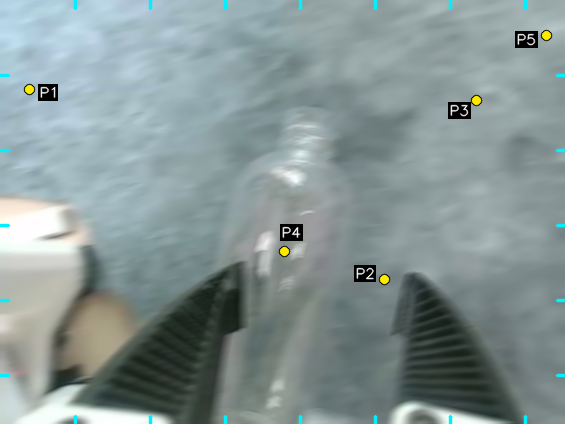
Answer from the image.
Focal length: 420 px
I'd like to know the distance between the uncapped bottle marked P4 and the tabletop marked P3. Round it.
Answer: 4 inches
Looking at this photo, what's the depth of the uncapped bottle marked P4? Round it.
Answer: 6 inches
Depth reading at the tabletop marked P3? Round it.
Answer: 7 inches
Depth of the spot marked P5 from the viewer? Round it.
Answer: 7 inches
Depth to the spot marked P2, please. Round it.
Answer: 6 inches
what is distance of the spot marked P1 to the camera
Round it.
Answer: 7 inches
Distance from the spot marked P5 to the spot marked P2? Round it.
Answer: 5 inches
